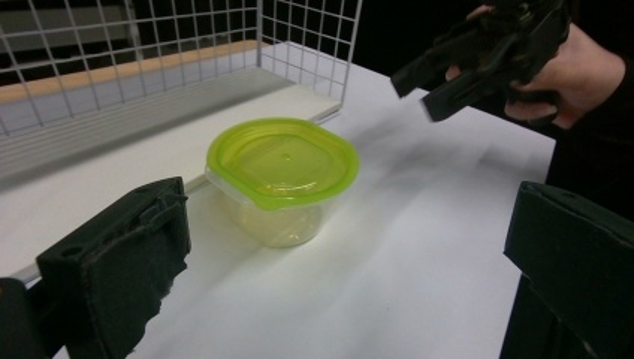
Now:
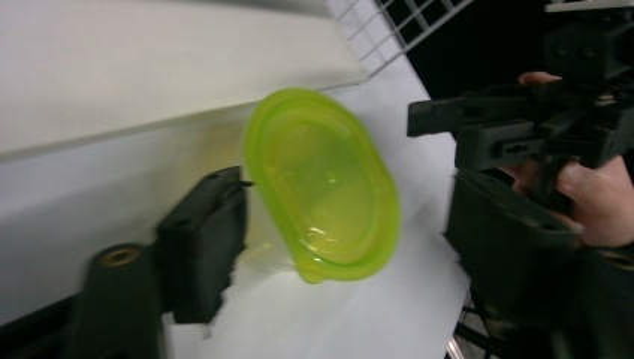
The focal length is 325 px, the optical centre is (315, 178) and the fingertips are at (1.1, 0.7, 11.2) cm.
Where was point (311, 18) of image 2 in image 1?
[279, 91]
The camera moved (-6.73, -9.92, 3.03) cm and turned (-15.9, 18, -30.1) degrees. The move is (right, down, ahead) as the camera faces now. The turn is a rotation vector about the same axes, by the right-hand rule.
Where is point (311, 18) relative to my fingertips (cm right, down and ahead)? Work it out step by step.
Same point in image 1: (279, 91)
Lens distortion: small
Corrected for the turn = (279, 91) rotated by (15.9, -18, 30.1) degrees = (248, -61)
Shift in y = -61 - 18 = -79 px
Pixels from centre = -61 - 178 = -239 px
Depth = (focal length × move down - pixels from centre × move ahead) / shift = (325 × (-9.92) - (-239) × 3.03) / (-79) = (-3224 - (-724.17)) / (-79) = -2499.83 / (-79) = 31.6 cm
Right of the camera = (x - centre x) × depth / focal length = (311 - 315) × 31.6 / 325 = -0.4 cm
Down from the camera = (y - centre y) × depth / focal length = (18 - 178) × 31.6 / 325 = -15.6 cm
Offset = (right, down, depth) - fingertips = (-0.4, -15.6, 31.6) - (1.1, 0.7, 11.2) = (-1.5, -16.3, 20.4) cm
Between the fingers? no
